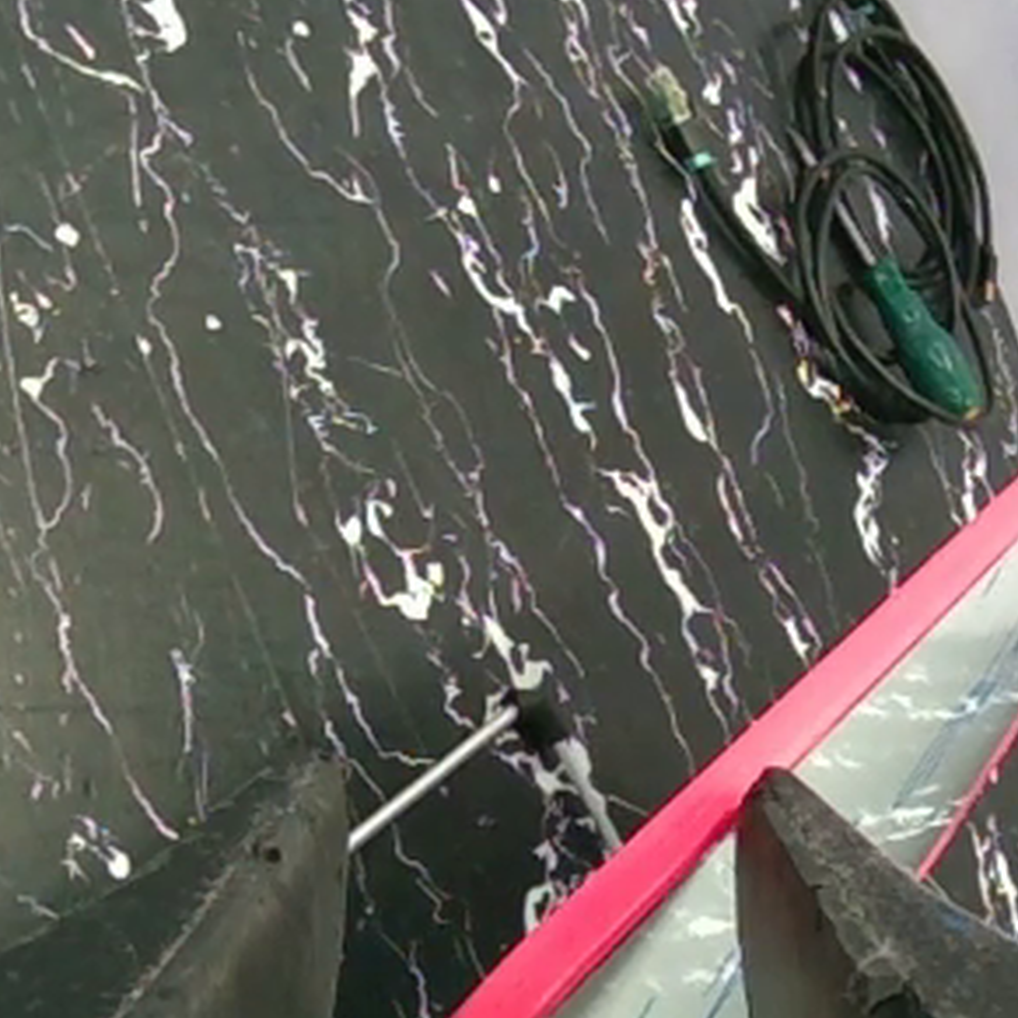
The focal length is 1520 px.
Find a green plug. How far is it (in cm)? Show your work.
Position in the image: (939, 372)
Opposite edges: (869, 279), (973, 415)
Size in the image = sqrt((973 - 869)**2 + (415 - 279)**2) = 171 px
Physical size ~ 8.3 cm
Distance = focal length * physical size / size in the image = 1520 * 8.3 / 171 = 73.8 cm
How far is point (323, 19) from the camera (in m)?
0.517
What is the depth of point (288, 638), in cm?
43.7
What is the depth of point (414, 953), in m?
0.440
